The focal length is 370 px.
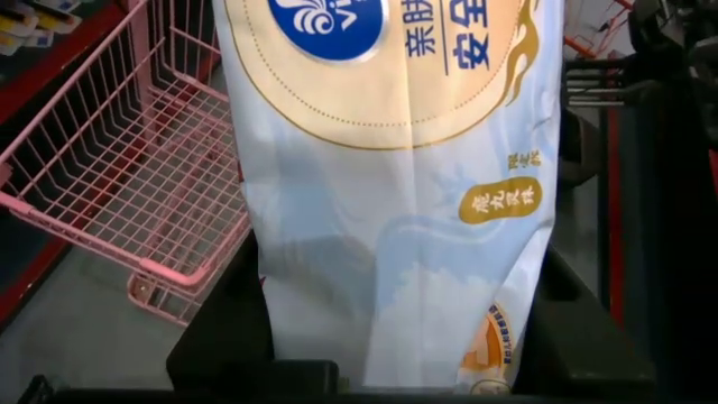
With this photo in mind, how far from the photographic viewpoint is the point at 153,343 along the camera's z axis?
111.1 centimetres

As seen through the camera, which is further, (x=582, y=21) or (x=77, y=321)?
(x=582, y=21)

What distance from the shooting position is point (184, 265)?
1176 millimetres

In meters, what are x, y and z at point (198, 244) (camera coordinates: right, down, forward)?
(-0.512, 0.128, 1.225)

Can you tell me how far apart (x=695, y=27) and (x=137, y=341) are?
6.167 feet

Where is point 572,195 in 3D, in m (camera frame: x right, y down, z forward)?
(1.008, -0.044, 1.677)

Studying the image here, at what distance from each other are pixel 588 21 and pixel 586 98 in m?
1.472

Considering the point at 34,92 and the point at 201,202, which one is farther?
the point at 201,202

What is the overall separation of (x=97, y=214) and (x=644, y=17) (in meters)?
1.851

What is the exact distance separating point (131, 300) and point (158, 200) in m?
0.362

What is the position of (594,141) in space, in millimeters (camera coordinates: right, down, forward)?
(1036, -273, 1567)

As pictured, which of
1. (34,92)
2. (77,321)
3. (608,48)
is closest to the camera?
(34,92)

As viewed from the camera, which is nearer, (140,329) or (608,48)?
(140,329)

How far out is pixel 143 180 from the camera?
1244 mm

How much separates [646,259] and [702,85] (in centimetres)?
65.8

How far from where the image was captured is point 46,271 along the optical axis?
41.64 inches

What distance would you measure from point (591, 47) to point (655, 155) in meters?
1.152

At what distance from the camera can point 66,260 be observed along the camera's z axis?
1.118m

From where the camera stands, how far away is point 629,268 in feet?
4.705

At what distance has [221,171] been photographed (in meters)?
1.314

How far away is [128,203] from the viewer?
1.220m

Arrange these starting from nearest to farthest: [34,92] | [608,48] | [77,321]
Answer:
1. [34,92]
2. [77,321]
3. [608,48]

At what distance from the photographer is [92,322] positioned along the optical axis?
3.566 feet
